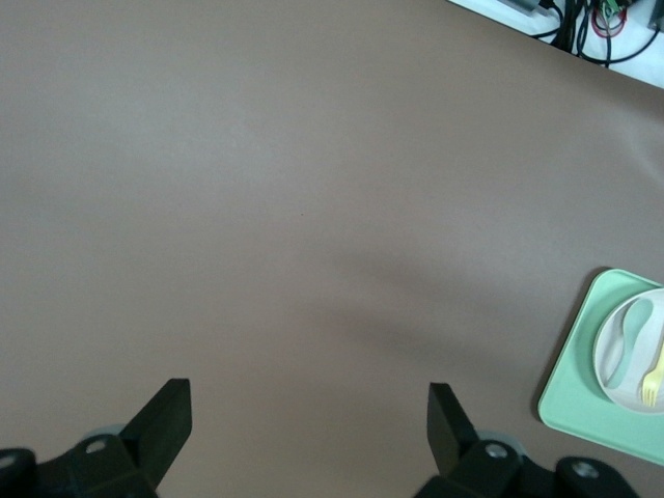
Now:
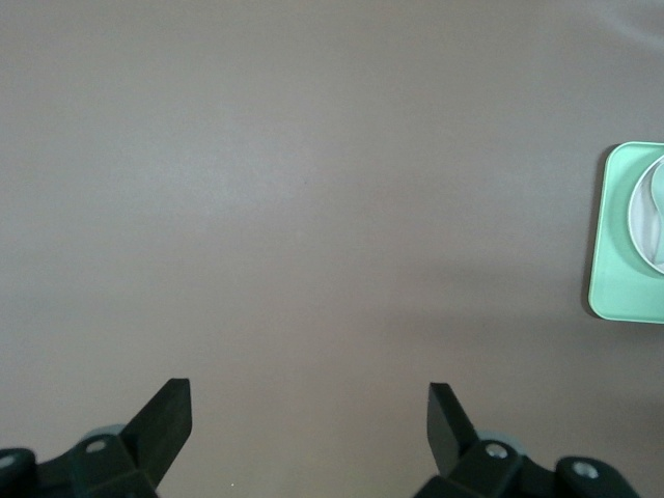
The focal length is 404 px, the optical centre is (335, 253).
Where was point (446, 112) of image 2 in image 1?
[464, 187]
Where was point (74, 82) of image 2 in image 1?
[77, 22]
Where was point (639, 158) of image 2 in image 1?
[622, 285]
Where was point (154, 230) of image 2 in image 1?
[125, 214]
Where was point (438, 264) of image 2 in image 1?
[410, 332]
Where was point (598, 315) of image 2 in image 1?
[540, 419]
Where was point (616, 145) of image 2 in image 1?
[607, 268]
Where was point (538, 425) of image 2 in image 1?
out of view
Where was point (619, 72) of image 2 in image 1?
[630, 200]
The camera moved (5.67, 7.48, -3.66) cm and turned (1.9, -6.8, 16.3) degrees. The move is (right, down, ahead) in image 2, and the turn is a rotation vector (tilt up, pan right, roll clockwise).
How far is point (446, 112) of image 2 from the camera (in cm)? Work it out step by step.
Same point in image 1: (464, 187)
Lens distortion: small
Corrected for the turn = (464, 187) rotated by (-1.9, 6.8, -16.3) degrees = (494, 156)
Disparity in x = 494 - 446 = 48 px
Pixels from centre = 494 - 335 = 159 px
Depth = (focal length * move right - pixels from centre * move ahead) / disparity = (404 * 5.67 - 159 * (-3.66)) / 48 = (2290.68 - (-581.94)) / 48 = 2872.62 / 48 = 59.8 cm
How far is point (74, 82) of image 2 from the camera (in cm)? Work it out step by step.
Same point in image 1: (77, 22)
Lens distortion: small
Corrected for the turn = (77, 22) rotated by (-1.9, 6.8, -16.3) degrees = (96, 123)
Disparity in y = 123 - 82 = 41 px
Pixels from centre = 123 - 253 = -130 px
Depth = (focal length * move down - pixels from centre * move ahead) / disparity = (404 * 7.48 - (-130) * (-3.66)) / 41 = (3021.92 - 475.8) / 41 = 2546.12 / 41 = 62.1 cm
